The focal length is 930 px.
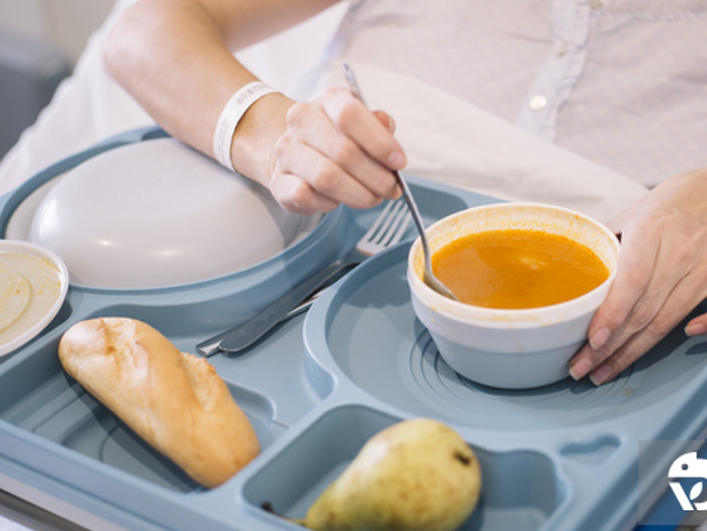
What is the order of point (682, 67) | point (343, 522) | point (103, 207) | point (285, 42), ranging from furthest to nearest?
point (285, 42)
point (682, 67)
point (103, 207)
point (343, 522)

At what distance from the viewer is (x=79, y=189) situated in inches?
39.3

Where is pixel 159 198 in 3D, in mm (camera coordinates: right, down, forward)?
(-203, -70, 987)

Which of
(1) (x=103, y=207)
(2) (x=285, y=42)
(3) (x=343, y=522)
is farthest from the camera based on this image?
(2) (x=285, y=42)

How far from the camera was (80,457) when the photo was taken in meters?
0.71

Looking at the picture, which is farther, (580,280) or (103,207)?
(103,207)

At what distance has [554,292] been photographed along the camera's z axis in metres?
0.79

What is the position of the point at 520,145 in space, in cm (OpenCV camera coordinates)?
(20, -14, 111)

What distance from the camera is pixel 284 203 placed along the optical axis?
0.93 meters

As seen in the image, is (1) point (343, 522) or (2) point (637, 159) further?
(2) point (637, 159)

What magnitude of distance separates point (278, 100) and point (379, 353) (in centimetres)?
34

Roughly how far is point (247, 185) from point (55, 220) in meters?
0.20

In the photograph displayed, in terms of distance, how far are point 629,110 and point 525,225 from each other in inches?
15.4

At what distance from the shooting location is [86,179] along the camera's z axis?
1.01 m

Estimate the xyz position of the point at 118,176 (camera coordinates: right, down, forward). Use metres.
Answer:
(-0.25, -0.10, 1.02)

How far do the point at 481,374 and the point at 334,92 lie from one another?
0.97ft

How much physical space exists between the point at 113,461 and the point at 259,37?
780mm

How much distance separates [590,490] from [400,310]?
0.31 metres

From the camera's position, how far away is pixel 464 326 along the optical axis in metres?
0.74

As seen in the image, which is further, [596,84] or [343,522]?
[596,84]

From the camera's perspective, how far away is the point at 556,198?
1.10 m

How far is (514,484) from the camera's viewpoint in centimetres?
69

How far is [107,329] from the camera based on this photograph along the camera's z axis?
2.68 ft
